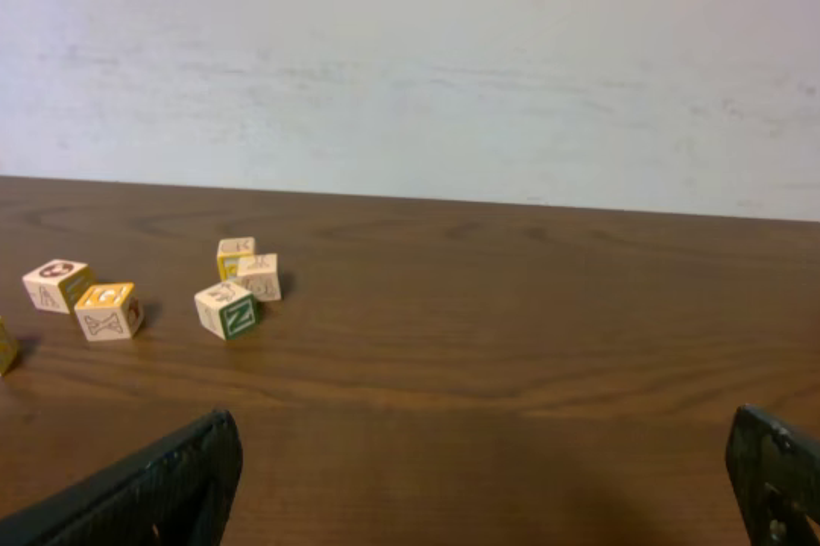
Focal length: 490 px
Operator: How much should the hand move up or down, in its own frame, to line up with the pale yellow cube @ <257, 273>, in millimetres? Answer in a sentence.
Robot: The up/down offset of the pale yellow cube @ <257, 273> from the tool axis, in the gripper's own frame, is 93 mm down.
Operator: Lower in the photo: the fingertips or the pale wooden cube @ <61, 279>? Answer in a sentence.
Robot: The fingertips are lower in the photo.
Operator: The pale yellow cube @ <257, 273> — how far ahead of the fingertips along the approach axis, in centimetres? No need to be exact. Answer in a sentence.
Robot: Ignoring sideways offset, the pale yellow cube @ <257, 273> is ahead of the fingertips along the approach axis by 28 cm.
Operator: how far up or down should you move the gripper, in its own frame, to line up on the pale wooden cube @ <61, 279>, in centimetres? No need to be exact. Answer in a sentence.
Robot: The gripper's vertical error to the pale wooden cube @ <61, 279>, expressed in its own frame, is 9 cm down.
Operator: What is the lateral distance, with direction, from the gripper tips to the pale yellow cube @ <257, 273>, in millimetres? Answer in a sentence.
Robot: The lateral offset of the pale yellow cube @ <257, 273> from the gripper fingertips is 174 mm left.
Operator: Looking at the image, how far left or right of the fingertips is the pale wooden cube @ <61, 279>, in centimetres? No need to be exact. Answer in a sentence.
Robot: The lateral offset of the pale wooden cube @ <61, 279> from the gripper fingertips is 31 cm left.
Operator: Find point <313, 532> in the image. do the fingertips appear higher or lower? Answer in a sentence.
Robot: In the image, the fingertips appear higher than point <313, 532>.
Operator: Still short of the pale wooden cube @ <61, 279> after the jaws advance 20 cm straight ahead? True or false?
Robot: true
